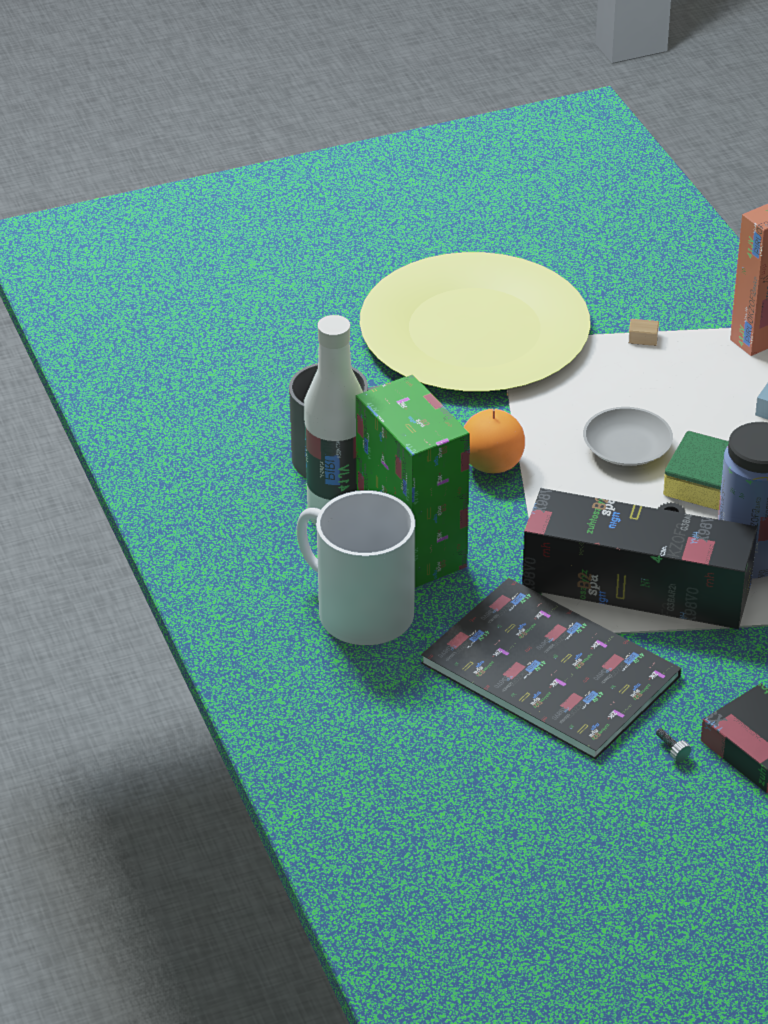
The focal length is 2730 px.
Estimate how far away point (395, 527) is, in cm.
257.4
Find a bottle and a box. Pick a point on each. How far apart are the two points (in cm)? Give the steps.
Bottle: pixel (331, 417), depth ≈ 259.8 cm
Box: pixel (639, 557), depth ≈ 255.3 cm
Offset in the image plane ≈ 31.7 cm
Depth offset = 259.8 - 255.3 = 4.5 cm
Straight-line distance = √(offset in the image plane² + depth offset²) = √(31.7² + 4.5²) = 32.0 cm
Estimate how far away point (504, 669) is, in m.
2.52
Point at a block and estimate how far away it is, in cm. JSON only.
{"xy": [643, 332], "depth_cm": 290.0}
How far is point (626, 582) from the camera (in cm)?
257.8
